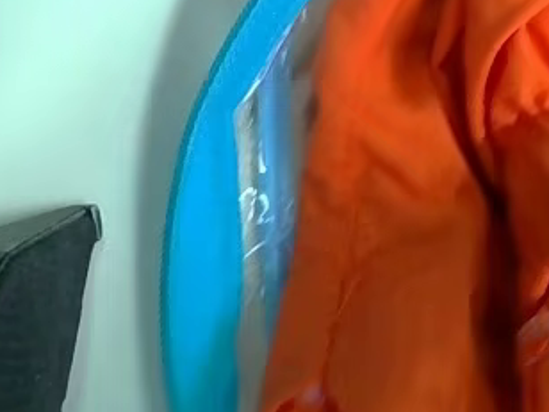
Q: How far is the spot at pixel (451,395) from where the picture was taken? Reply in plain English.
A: It's roughly 3.8 inches from the lens.
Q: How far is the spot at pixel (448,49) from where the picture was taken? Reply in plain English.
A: It's roughly 4.4 inches from the lens.
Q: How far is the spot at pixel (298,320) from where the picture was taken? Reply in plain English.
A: It's roughly 3.9 inches from the lens.
